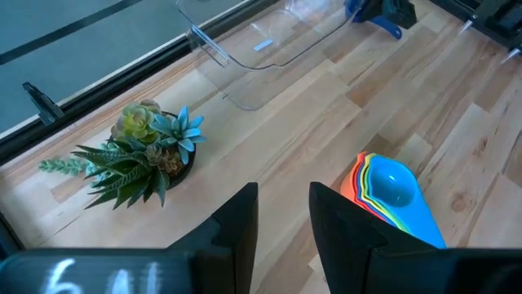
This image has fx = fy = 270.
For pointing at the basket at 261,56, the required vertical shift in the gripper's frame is up.
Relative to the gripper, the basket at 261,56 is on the left.
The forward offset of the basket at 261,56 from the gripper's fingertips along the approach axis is 39.9 cm.
